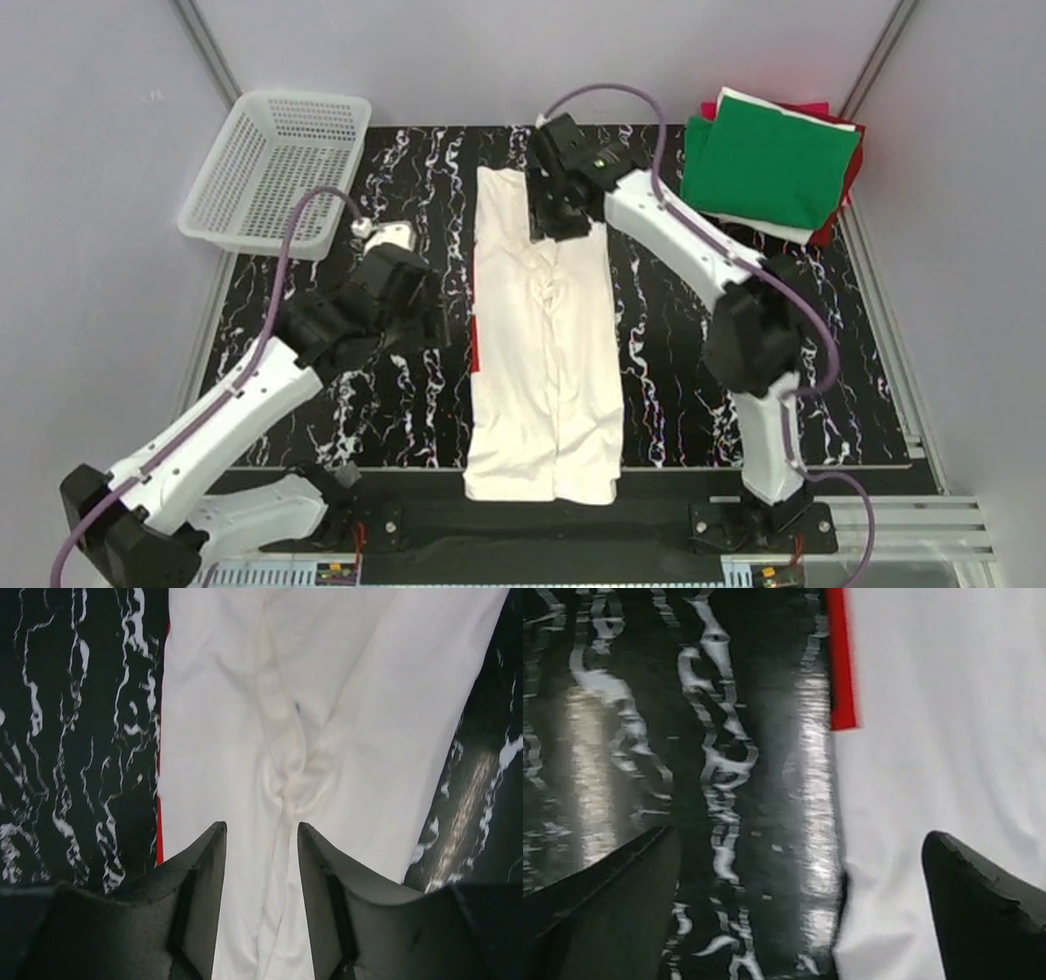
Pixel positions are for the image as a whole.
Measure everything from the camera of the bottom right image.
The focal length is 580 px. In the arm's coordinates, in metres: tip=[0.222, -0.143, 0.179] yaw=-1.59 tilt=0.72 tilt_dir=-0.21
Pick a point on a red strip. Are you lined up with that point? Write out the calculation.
Red strip: pixel (840, 635)
Spot straight below the gripper: (754, 758)
Offset right in the picture ≈ 0.047 m
Offset up in the picture ≈ 0.067 m
Picture right, in the arm's axes = (cos(yaw), sin(yaw)) = (cos(-1.59), sin(-1.59)) = (-0.019, -1.000)
Picture up, in the arm's axes = (-sin(yaw), cos(yaw)) = (1.000, -0.019)
Move = offset right · picture right + offset up · picture up = 0.047 · (-0.019, -1.000) + 0.067 · (1.000, -0.019) = (0.066, -0.048) m
Goal = tip + move = (0.222, -0.143) + (0.066, -0.048) = (0.288, -0.191) m
Distance to move = √(0.066² + (-0.048)²) = 0.082 m
Lined up (within 0.02 m)? 0.082 ≥ 0.02, so no
